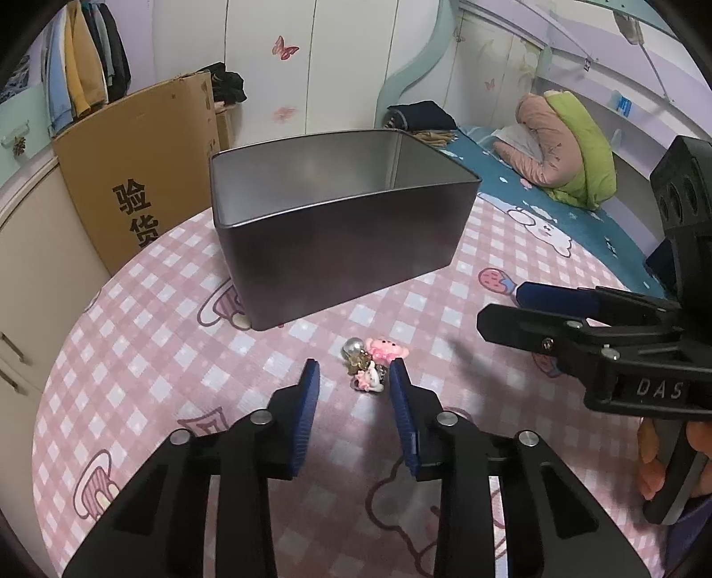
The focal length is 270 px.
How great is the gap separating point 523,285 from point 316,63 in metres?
1.397

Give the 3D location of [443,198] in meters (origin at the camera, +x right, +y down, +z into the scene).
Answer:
(0.046, -0.052, 0.134)

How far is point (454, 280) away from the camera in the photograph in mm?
179

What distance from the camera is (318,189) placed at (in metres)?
0.200

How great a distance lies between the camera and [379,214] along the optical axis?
0.122m

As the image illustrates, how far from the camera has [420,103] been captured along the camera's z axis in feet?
3.741

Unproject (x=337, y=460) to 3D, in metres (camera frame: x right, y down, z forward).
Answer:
(-0.009, 0.070, 0.104)

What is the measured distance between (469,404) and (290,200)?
0.181m

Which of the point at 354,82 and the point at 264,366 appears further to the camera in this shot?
the point at 354,82

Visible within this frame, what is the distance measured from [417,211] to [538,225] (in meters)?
0.207

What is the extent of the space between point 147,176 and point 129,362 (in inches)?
26.18

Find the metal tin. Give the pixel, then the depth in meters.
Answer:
[343, 249], 0.128 meters

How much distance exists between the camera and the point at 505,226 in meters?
0.234

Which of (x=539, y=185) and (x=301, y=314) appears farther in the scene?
(x=539, y=185)

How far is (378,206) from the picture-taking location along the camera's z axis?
11.8cm

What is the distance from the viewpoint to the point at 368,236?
12.9cm

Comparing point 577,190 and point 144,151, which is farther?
point 577,190

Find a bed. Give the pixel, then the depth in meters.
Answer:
(525, 187), 1.041 meters

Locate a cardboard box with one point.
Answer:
[134,169]

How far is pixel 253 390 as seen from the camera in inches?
4.77
